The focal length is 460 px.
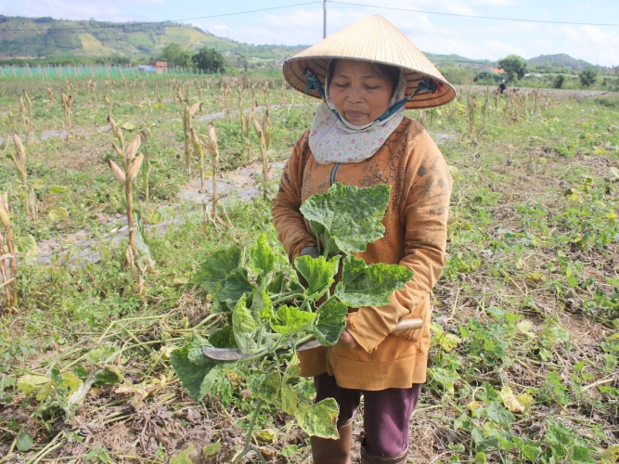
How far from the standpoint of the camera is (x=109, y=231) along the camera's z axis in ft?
13.1

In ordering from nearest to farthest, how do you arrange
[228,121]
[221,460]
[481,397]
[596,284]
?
[221,460] → [481,397] → [596,284] → [228,121]

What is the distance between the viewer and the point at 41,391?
1.95 m

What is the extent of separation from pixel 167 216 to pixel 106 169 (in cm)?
226

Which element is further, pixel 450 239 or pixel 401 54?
pixel 450 239

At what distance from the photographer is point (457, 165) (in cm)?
645

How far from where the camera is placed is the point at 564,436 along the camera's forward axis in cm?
172

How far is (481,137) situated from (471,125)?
0.94 feet

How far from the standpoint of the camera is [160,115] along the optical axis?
12.0 m

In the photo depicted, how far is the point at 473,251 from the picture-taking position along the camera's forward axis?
362 cm

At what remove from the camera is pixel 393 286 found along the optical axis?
981 millimetres

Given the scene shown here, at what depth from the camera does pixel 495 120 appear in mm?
10759

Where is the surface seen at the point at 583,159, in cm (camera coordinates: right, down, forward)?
(408, -109, 680)

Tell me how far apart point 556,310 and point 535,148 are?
209 inches

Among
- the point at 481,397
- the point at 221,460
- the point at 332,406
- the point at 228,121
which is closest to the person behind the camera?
the point at 332,406

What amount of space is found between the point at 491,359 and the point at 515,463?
0.66m

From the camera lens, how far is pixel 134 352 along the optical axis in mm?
2485

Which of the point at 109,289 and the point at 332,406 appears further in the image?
the point at 109,289

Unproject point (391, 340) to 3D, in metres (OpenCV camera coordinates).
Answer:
(0.22, 0.30, 1.27)

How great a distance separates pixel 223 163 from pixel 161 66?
56075mm

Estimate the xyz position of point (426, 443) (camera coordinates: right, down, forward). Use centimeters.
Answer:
(50, 90, 196)

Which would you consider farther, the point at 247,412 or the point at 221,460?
the point at 247,412

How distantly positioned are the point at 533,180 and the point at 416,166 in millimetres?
5164
